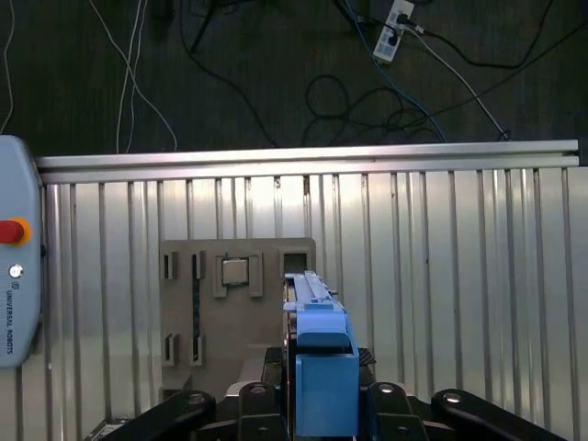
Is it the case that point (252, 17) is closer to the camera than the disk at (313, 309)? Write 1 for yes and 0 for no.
0
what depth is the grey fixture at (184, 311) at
approximately 1.6 feet
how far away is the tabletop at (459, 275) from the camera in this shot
approximately 1.6 feet
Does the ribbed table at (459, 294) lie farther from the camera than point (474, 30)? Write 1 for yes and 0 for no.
0
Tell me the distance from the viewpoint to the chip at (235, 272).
approximately 1.6 feet
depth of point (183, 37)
approximately 4.4 feet
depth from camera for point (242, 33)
approximately 4.4 feet
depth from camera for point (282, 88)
approximately 4.4 feet
